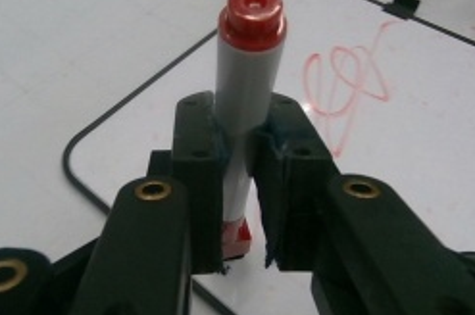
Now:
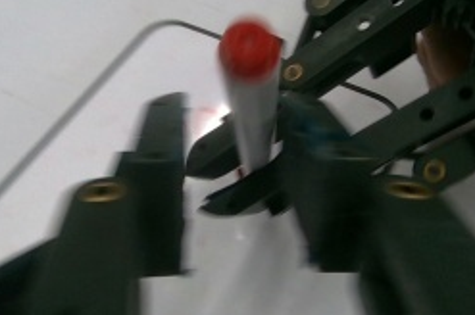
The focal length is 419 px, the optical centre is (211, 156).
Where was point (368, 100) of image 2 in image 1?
out of view
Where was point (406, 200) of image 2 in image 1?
on the gripper
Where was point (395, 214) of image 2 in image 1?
on the gripper
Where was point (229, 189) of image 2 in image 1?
moved
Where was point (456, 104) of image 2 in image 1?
moved
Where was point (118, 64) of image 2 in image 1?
hidden
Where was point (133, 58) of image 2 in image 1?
out of view
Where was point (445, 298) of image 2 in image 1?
on the gripper
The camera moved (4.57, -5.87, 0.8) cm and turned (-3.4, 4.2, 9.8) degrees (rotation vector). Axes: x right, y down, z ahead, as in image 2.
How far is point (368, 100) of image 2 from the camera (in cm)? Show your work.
Same point in image 1: out of view, so can't triangulate
Depth by eye ≈ 22.5 cm
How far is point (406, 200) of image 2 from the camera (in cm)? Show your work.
Same point in image 1: it moves with the camera, so can't triangulate
Depth by eye ≈ 7.7 cm
